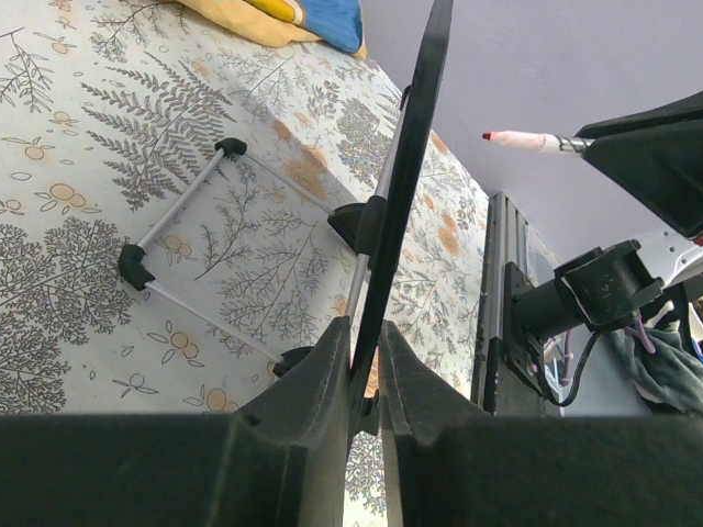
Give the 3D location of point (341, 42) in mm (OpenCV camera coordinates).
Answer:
(-12, -275, 588)

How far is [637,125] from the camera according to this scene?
0.244 meters

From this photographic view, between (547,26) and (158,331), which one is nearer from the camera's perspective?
(158,331)

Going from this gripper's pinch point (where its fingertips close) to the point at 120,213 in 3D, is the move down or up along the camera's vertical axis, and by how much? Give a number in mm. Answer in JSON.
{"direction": "up", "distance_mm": 47}

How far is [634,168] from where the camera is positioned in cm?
24.3

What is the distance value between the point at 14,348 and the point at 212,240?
12.5cm

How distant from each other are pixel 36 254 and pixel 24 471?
22.6 cm

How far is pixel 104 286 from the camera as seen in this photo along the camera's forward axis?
0.774 feet

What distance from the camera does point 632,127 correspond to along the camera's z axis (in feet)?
0.801

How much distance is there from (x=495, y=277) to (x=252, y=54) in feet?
1.226

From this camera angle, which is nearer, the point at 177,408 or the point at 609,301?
the point at 177,408

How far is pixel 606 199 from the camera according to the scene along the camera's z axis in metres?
0.774

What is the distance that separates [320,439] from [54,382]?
181 millimetres

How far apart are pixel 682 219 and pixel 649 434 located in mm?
277

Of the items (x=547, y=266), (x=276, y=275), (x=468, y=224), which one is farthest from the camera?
(x=547, y=266)

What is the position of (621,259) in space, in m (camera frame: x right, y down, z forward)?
(0.284, -0.004, 0.482)

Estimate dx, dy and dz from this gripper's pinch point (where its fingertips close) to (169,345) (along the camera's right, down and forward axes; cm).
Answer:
(-9.7, 2.1, 9.5)

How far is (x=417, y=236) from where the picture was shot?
19.88 inches

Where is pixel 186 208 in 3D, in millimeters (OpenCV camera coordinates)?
(-102, -34, 298)

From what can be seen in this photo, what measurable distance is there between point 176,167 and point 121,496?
30.6 centimetres

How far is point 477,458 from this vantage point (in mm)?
35

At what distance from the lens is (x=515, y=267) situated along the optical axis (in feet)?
2.083

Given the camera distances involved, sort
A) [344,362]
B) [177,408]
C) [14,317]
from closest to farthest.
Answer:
[344,362]
[14,317]
[177,408]

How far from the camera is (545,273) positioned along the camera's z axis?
748 millimetres

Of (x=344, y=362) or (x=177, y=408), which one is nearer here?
(x=344, y=362)

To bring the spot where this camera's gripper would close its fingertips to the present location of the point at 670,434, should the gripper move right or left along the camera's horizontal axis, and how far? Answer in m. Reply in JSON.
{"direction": "right", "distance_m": 0.017}

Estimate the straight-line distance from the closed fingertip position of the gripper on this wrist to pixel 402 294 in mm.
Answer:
280
